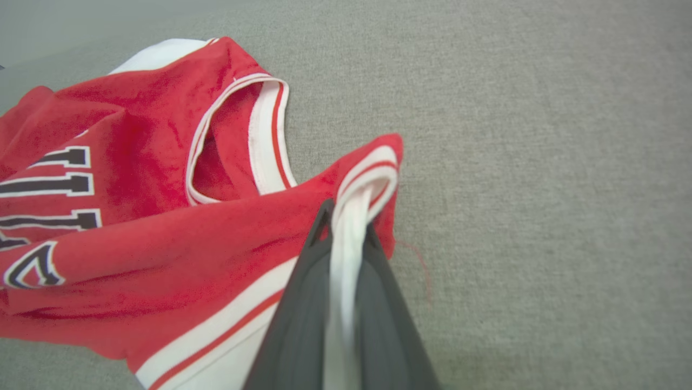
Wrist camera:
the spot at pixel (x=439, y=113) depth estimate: 15.5 centimeters.
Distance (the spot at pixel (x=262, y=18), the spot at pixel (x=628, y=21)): 27.7 centimeters.
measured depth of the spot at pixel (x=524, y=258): 11.9 centimeters.
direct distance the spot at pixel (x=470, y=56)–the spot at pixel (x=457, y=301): 15.1 centimeters.
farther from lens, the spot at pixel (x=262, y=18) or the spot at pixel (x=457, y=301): The spot at pixel (x=262, y=18).
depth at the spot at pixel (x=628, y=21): 16.4 centimeters.
